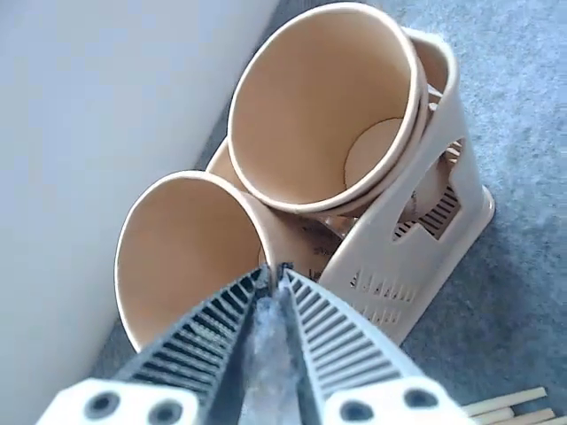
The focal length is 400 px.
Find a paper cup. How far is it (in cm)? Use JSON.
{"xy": [325, 104], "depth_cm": 19.2}
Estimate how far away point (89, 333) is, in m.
0.428
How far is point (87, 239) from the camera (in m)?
0.389
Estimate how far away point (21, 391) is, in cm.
39.7
